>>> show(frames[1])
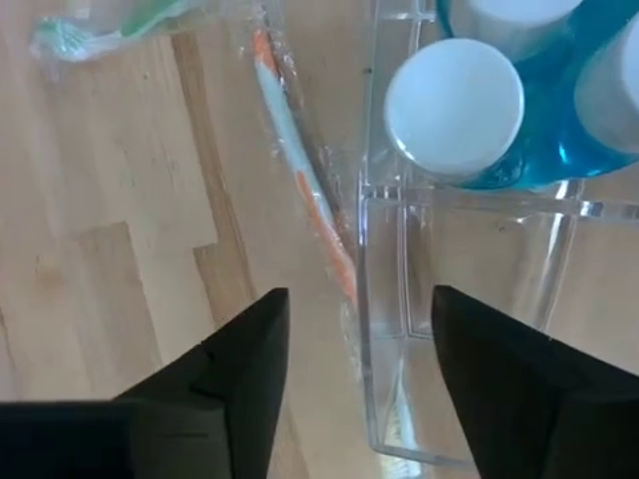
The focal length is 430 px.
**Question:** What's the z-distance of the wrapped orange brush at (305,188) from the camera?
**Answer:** Roughly 178 mm

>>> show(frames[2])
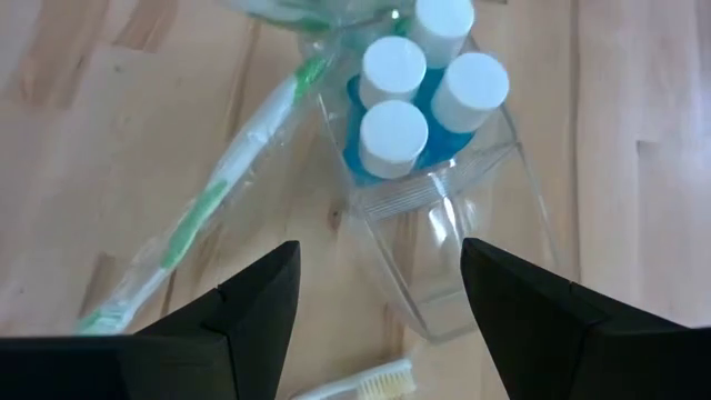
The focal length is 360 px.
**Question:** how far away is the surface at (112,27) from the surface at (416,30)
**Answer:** Roughly 210 mm

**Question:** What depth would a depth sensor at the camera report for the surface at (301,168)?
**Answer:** Roughly 214 mm

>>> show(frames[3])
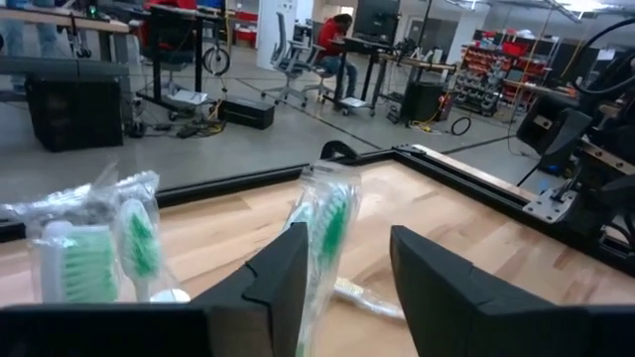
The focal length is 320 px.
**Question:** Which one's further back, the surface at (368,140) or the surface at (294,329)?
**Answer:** The surface at (368,140)

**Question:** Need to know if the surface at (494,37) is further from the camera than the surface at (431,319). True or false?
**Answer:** True

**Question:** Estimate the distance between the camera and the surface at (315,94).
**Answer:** Roughly 4623 mm

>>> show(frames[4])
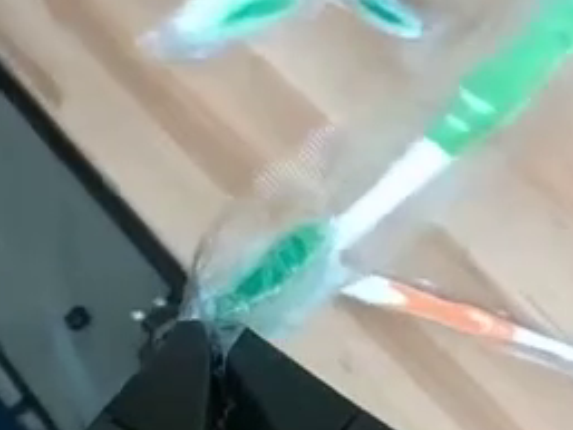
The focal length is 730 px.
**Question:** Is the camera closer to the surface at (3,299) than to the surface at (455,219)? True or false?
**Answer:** False

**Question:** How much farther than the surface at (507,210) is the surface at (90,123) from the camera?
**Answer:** Roughly 124 mm

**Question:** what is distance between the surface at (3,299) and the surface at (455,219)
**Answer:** Roughly 2004 mm

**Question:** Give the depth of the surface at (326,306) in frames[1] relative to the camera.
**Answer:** Roughly 180 mm

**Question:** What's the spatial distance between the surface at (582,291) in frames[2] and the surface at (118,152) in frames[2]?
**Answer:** Roughly 237 mm

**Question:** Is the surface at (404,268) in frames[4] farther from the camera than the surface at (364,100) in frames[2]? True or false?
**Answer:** True

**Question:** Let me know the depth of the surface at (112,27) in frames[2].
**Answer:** Roughly 231 mm

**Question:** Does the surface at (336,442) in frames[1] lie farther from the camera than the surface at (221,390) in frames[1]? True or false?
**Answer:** True

